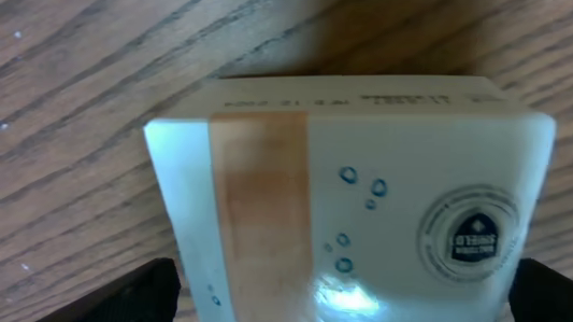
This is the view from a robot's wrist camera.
Work out how much the end effector should move sideways and vertically to point at the box near (363, 206).
Right by 5 mm, up by 33 mm.
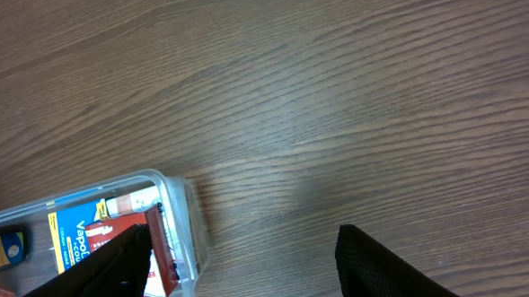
Work out how much the end effector should move sideways and vertically to point at the red box near (163, 261).
Left by 75 mm, down by 160 mm.
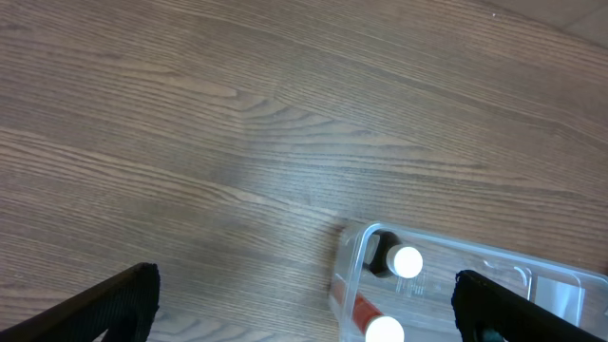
Work out how much the end effector should move sideways and vertically to point at the container near (427, 294).
Right by 167 mm, down by 263 mm.
